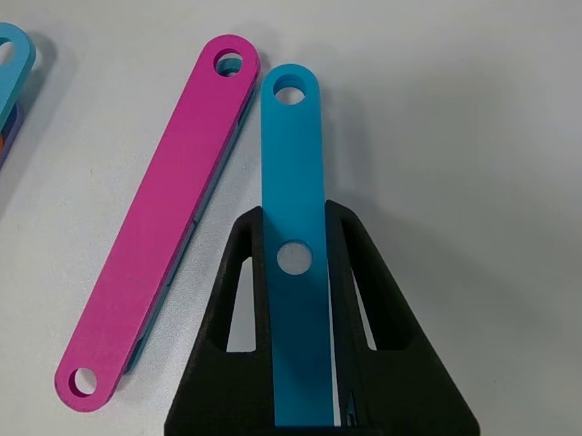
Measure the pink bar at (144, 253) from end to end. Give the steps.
True span ≈ 13.0 cm
Opposite edges: (75, 409), (241, 38)
Span in pixels = √((241 - 75)² + (409 - 38)²) = 406 px
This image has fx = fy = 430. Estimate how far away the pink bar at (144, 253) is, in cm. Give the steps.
Depth = focal length · true span / span in pixels = 430 · 13.0 / 406 = 13.8 cm
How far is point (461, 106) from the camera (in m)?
0.140
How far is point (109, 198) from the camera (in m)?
0.151
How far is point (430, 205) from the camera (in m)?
0.139
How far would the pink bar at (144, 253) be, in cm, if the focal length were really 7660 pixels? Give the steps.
Depth = focal length · true span / span in pixels = 7660 · 13.0 / 406 = 245.3 cm
